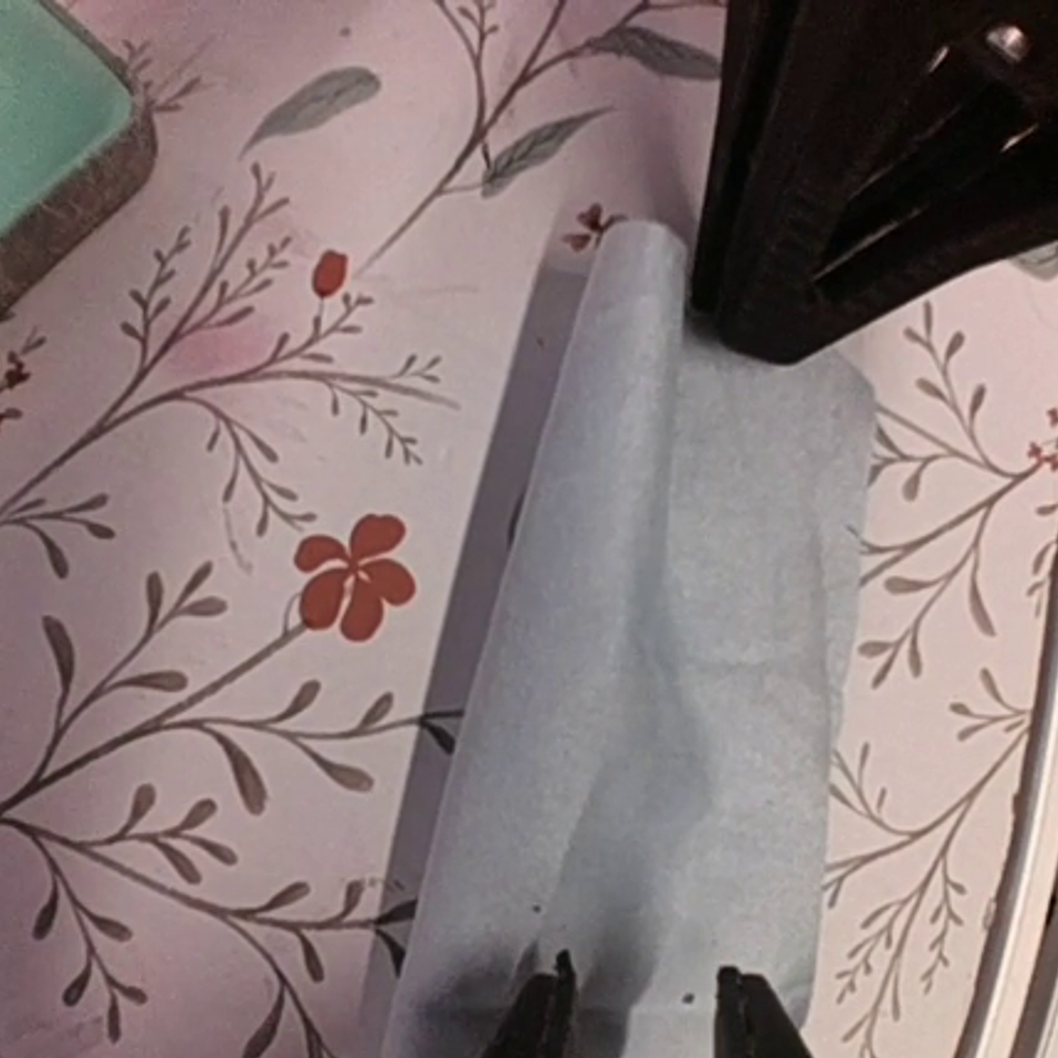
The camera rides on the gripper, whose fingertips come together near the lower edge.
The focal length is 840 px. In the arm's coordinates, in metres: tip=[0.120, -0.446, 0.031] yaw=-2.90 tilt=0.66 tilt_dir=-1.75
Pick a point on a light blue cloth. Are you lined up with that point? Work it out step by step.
Light blue cloth: at (634, 821)
Spot straight below the gripper: (610, 966)
Gap right in the image ≈ 0.003 m
Gap up in the image ≈ 0.022 m
Image right, in the arm's axes = (cos(yaw), sin(yaw)) = (cos(-2.90), sin(-2.90)) = (-0.971, -0.239)
Image up, in the arm's axes = (-sin(yaw), cos(yaw)) = (0.239, -0.971)
Move = gap right × image right + gap up × image up = 0.003 × (-0.971, -0.239) + 0.022 × (0.239, -0.971) = (0.002, -0.022) m
Goal = tip + move = (0.120, -0.446) + (0.002, -0.022) = (0.122, -0.468) m
Length of the move = √(0.002² + (-0.022)²) = 0.022 m
Lined up (within 0.02 m)? 0.022 ≥ 0.02, so no
